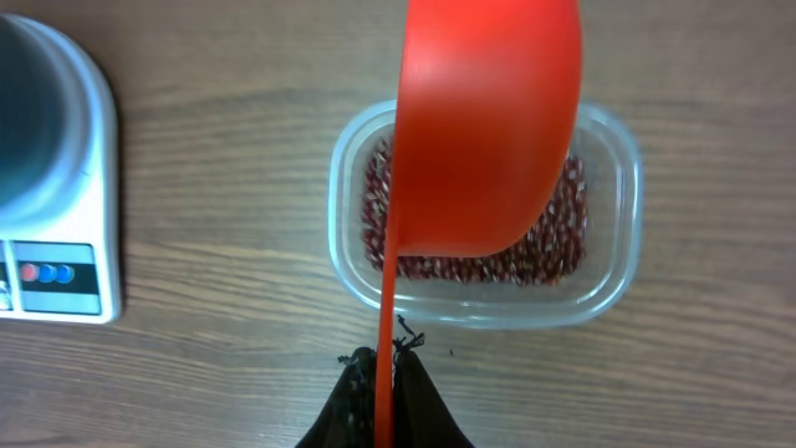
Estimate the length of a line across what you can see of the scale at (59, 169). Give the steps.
Real size: about 20.9 cm
Edges: (60, 34), (60, 321)
Size in pixels = 321 - 34 = 287 px
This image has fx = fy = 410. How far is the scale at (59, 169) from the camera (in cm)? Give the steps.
Depth = focal length * real size / size in pixels = 410 * 20.9 / 287 = 29.9 cm
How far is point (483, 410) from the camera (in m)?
0.283
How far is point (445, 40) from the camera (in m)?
0.089
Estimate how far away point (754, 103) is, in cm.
25.3
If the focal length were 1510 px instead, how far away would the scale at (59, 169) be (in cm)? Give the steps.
Depth = focal length * real size / size in pixels = 1510 * 20.9 / 287 = 110.0 cm
